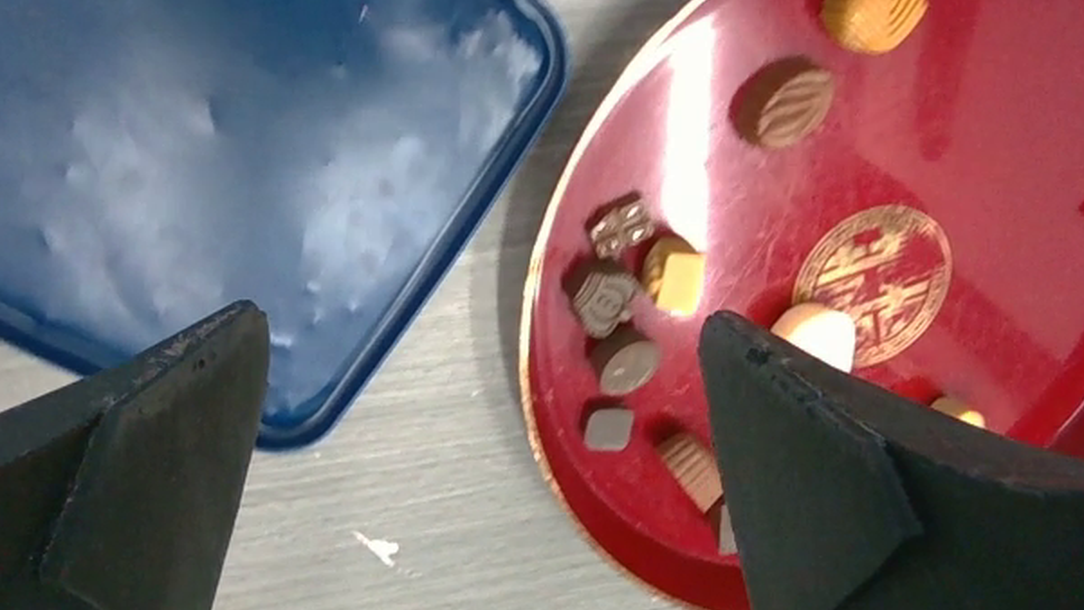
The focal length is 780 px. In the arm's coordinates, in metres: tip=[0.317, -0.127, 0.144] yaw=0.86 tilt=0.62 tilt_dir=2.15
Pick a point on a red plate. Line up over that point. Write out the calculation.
Red plate: at (1059, 89)
Spot straight below the gripper: (416, 181)
Gap right in the picture ≈ 0.251 m
Gap up in the picture ≈ 0.027 m
Picture right, in the arm's axes = (cos(yaw), sin(yaw)) = (cos(0.86), sin(0.86)) = (0.652, 0.758)
Picture up, in the arm's axes = (-sin(yaw), cos(yaw)) = (-0.758, 0.652)
Move = gap right × picture right + gap up × picture up = 0.251 × (0.652, 0.758) + 0.027 × (-0.758, 0.652) = (0.143, 0.208) m
New position = tip + move = (0.317, -0.127) + (0.143, 0.208) = (0.460, 0.081) m
Distance to move = √(0.143² + 0.208²) = 0.252 m
Lined up before the move (within 0.02 m)? 0.252 ≥ 0.02, so no
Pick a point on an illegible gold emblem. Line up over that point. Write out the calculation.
Illegible gold emblem: at (873, 273)
Spot straight below the gripper: (416, 181)
Gap right in the picture ≈ 0.182 m
Gap up in the picture ≈ -0.046 m
Picture right, in the arm's axes = (cos(yaw), sin(yaw)) = (cos(0.86), sin(0.86)) = (0.652, 0.758)
Picture up, in the arm's axes = (-sin(yaw), cos(yaw)) = (-0.758, 0.652)
Move = gap right × picture right + gap up × picture up = 0.182 × (0.652, 0.758) + (-0.046) × (-0.758, 0.652) = (0.154, 0.108) m
New position = tip + move = (0.317, -0.127) + (0.154, 0.108) = (0.471, -0.019) m
Distance to move = √(0.154² + 0.108²) = 0.188 m
Lined up before the move (within 0.02 m)? 0.188 ≥ 0.02, so no
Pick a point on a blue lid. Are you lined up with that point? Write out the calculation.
Blue lid: at (183, 89)
Spot straight below the gripper: (416, 181)
Gap right in the picture ≈ -0.074 m
Gap up in the picture ≈ 0.034 m
Picture right, in the arm's axes = (cos(yaw), sin(yaw)) = (cos(0.86), sin(0.86)) = (0.652, 0.758)
Picture up, in the arm's axes = (-sin(yaw), cos(yaw)) = (-0.758, 0.652)
Move = gap right × picture right + gap up × picture up = -0.074 × (0.652, 0.758) + 0.034 × (-0.758, 0.652) = (-0.074, -0.034) m
New position = tip + move = (0.317, -0.127) + (-0.074, -0.034) = (0.243, -0.161) m
Distance to move = √((-0.074)² + (-0.034)²) = 0.081 m
Lined up (within 0.02 m)? 0.081 ≥ 0.02, so no
